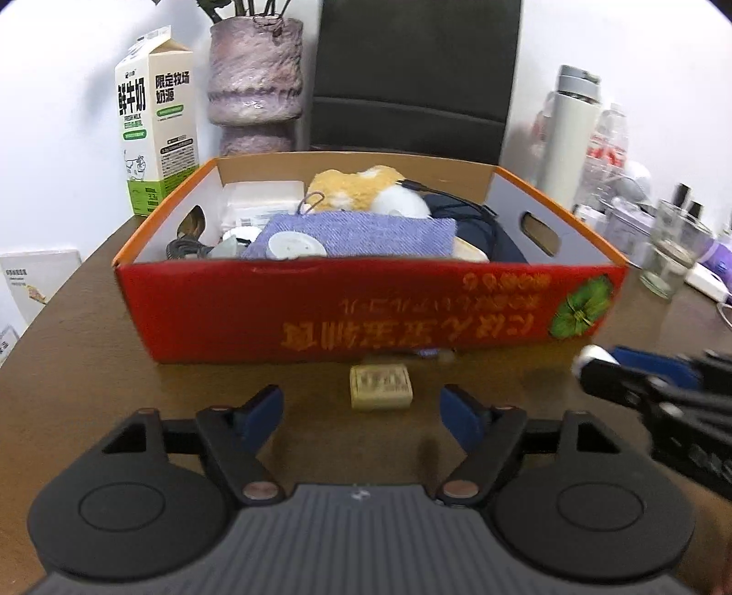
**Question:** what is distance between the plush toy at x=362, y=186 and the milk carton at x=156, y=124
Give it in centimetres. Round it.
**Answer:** About 24 cm.

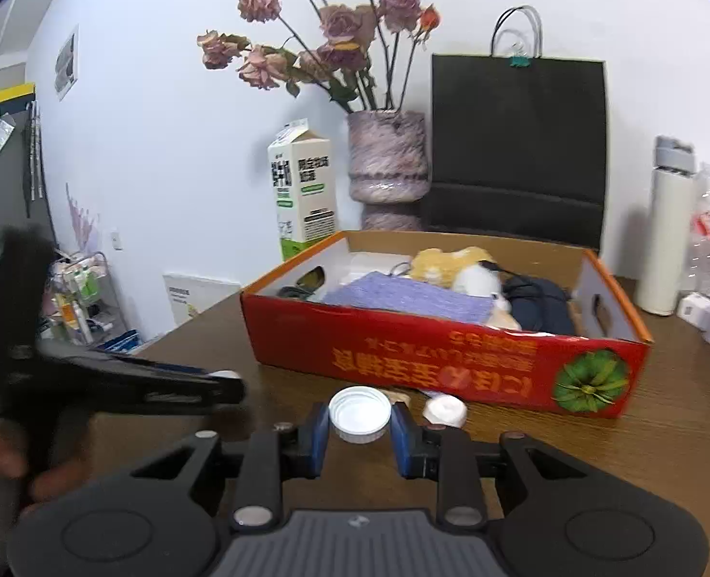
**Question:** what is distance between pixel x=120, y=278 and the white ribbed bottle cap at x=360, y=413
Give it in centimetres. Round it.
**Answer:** About 165 cm.

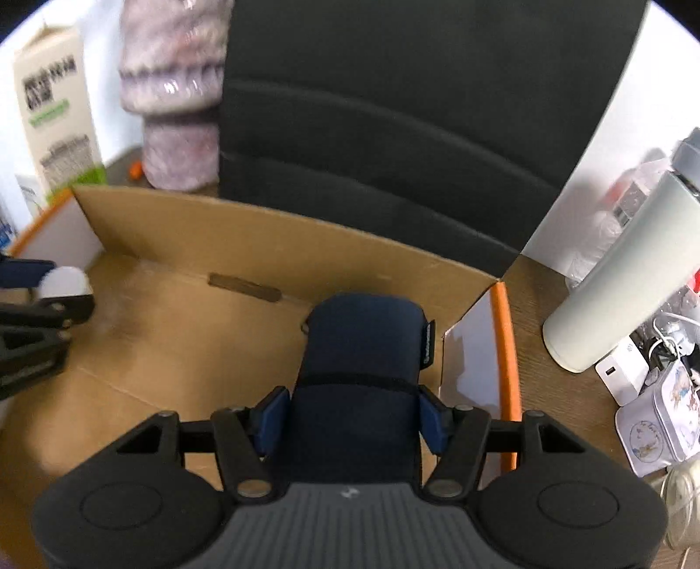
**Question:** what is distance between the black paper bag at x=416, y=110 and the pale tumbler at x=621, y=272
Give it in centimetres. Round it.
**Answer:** About 18 cm.

